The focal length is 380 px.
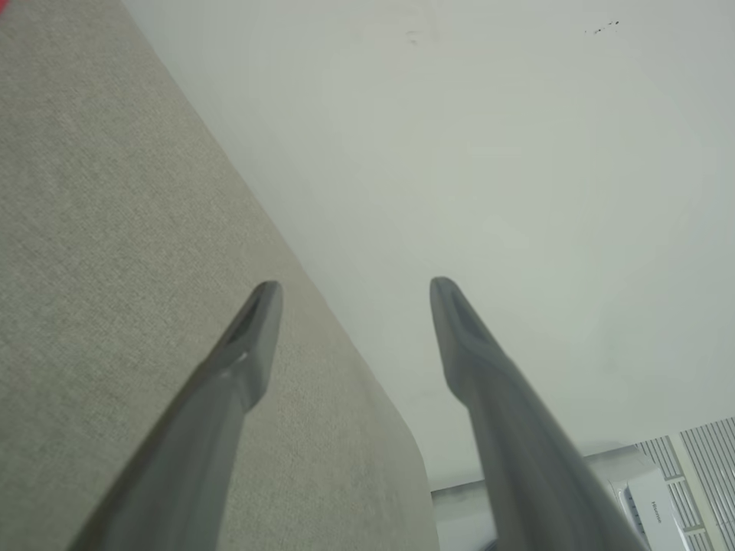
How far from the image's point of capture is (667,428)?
1.08m

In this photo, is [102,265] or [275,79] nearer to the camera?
[102,265]

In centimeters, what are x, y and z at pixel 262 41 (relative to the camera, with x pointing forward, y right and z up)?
(50.2, -14.5, 32.5)

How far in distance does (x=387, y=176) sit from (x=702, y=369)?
3.389ft

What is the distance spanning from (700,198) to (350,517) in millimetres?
827

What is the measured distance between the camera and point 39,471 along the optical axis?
5.74 inches

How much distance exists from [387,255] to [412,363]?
0.31 metres

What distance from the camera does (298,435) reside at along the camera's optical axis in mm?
321

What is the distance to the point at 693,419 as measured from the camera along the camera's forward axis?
1.06 meters

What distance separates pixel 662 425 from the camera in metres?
1.09

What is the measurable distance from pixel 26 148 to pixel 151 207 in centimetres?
7.7

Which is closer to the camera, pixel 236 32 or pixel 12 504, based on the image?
pixel 12 504

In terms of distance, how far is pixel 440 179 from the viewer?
63.2 centimetres

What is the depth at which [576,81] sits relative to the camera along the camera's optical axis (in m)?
0.55

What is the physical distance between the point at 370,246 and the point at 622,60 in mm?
497

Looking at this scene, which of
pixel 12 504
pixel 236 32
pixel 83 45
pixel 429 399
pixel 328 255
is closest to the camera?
pixel 12 504

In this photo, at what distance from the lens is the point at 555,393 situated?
1.00 m

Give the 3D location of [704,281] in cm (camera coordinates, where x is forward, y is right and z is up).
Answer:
(80.7, 75.8, -1.4)

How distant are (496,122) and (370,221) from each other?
0.26 meters

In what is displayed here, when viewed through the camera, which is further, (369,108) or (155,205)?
(369,108)

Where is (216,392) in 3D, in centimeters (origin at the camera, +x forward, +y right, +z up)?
(7.3, -2.9, -2.3)

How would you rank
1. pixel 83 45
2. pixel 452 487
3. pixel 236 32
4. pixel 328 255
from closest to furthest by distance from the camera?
pixel 83 45 → pixel 236 32 → pixel 328 255 → pixel 452 487

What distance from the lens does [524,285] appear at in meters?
0.78
